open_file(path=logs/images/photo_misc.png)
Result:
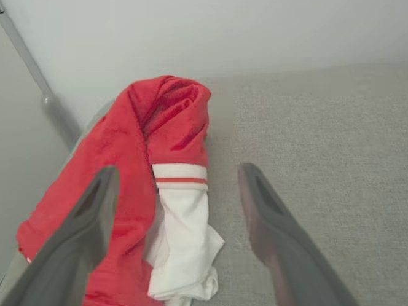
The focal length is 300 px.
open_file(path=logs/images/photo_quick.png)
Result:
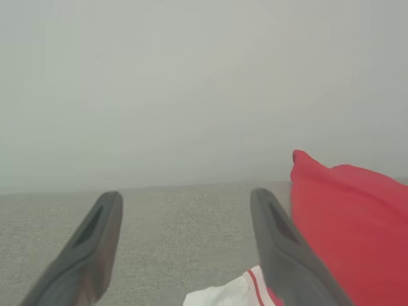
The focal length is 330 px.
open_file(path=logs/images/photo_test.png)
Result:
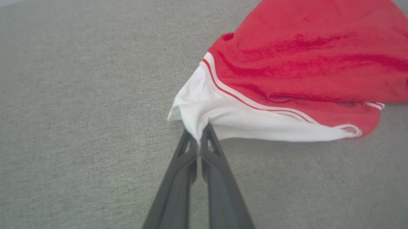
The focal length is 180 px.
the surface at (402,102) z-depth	19.6 cm
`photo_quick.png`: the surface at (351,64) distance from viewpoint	62.6 cm
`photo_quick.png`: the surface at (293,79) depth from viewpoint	61.9 cm
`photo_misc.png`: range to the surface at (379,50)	54.1 cm
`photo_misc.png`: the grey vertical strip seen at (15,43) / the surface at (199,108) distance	54.6 cm
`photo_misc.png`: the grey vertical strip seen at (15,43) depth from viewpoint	58.8 cm
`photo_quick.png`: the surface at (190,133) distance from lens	62.7 cm
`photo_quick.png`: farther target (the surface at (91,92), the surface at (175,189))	the surface at (91,92)
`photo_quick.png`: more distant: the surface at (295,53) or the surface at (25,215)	the surface at (295,53)
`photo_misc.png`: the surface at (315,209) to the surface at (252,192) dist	17.4 cm
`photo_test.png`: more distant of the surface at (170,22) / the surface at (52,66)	the surface at (170,22)
